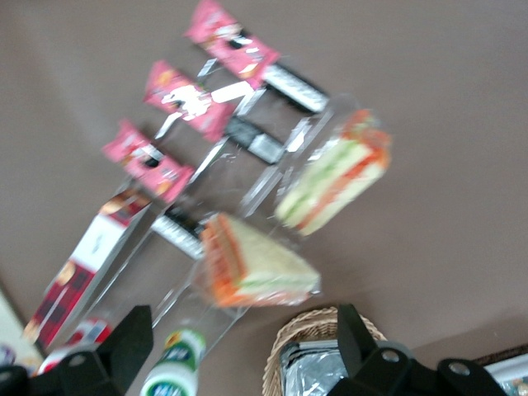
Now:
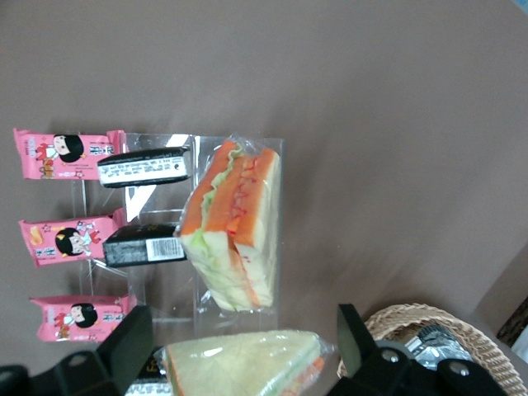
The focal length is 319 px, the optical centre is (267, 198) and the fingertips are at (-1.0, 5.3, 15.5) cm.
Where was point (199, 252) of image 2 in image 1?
[337, 151]
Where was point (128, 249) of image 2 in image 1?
[241, 132]
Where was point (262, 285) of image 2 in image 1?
[335, 208]
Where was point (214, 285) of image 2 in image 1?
[306, 186]
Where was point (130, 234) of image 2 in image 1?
[250, 123]
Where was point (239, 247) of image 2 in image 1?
[369, 166]
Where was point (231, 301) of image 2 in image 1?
[292, 210]
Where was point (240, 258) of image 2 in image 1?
[356, 174]
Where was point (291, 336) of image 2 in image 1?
[303, 264]
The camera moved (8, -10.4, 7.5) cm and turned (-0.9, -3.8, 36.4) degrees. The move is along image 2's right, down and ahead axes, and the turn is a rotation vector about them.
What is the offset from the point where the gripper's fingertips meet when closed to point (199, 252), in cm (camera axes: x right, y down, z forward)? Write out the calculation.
Match in image 1: (337, 151)
Lens distortion: small
With the camera's turn undone = (337, 151) rotated by (0.9, 3.8, -36.4) degrees = (314, 106)
Shift in y = 106 - 252 = -146 px
Pixels from centre = 106 - 198 = -92 px
Depth = (focal length * move down - pixels from centre * move ahead) / shift = (319 * (-10.4) - (-92) * 7.5) / (-146) = (-3317.6 - (-690)) / (-146) = -2627.6 / (-146) = 18.0 cm
Right of the camera = (x - centre x) * depth / focal length = (199 - 267) * 18.0 / 319 = -3.8 cm
Down from the camera = (y - centre y) * depth / focal length = (252 - 198) * 18.0 / 319 = 3.0 cm
From the fingertips = (right, down, depth) - fingertips = (-3.8, 3.0, 18.0) - (-1.0, 5.3, 15.5) = (-2.8, -2.3, 2.5) cm
Between the fingers? no
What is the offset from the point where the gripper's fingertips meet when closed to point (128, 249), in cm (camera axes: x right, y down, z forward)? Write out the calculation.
Match in image 1: (241, 132)
Lens distortion: small
With the camera's turn undone = (241, 132) rotated by (0.9, 3.8, -36.4) degrees = (225, 149)
Shift in y = 149 - 249 = -100 px
Pixels from centre = 149 - 198 = -49 px
Depth = (focal length * move down - pixels from centre * move ahead) / shift = (319 * (-10.4) - (-49) * 7.5) / (-100) = (-3317.6 - (-367.5)) / (-100) = -2950.1 / (-100) = 29.5 cm
Right of the camera: about -13.0 cm
Down from the camera: about 4.8 cm
From the fingertips = (right, down, depth) - fingertips = (-13.0, 4.8, 29.5) - (-1.0, 5.3, 15.5) = (-12.0, -0.5, 14.0) cm
Between the fingers? no
